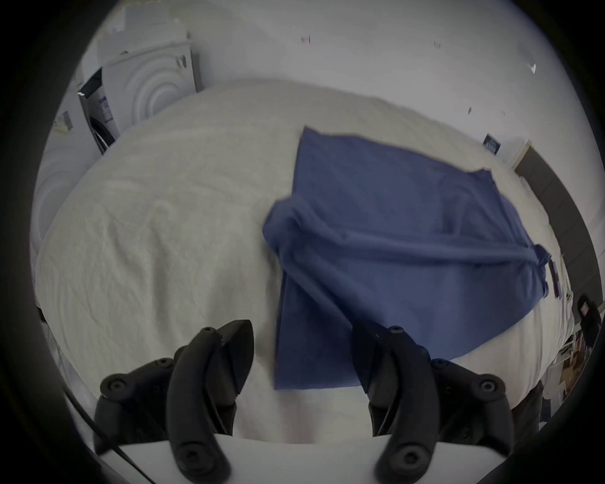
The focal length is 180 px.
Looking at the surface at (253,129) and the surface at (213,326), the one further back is the surface at (253,129).
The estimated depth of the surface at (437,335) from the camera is 135 millimetres.
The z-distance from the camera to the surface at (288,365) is 114 millimetres.
